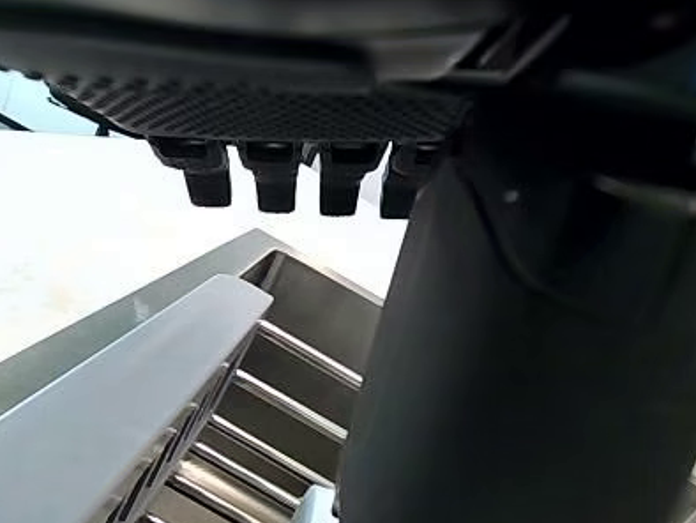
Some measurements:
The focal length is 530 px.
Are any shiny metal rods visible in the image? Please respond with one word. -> Yes
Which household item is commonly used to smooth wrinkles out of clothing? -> A clothes iron
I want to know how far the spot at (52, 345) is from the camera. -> 16.7 centimeters.
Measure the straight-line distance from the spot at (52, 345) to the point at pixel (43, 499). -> 8.8 centimeters.
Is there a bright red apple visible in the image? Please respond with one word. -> No
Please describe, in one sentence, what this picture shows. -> The picture shows dark robotic gripper parts above a bright white surface, with a light grey frame holding thin metal rods over a recessed metallic area below.
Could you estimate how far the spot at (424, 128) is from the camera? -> 7.1 centimeters.
